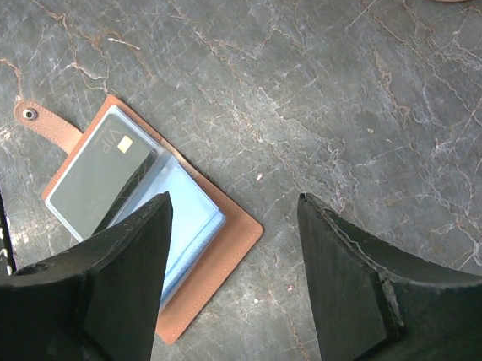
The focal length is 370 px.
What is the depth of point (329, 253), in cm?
9.8
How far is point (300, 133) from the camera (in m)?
0.236
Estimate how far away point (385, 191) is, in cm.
21.5
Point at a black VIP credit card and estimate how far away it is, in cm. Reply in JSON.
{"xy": [114, 160], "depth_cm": 26.6}
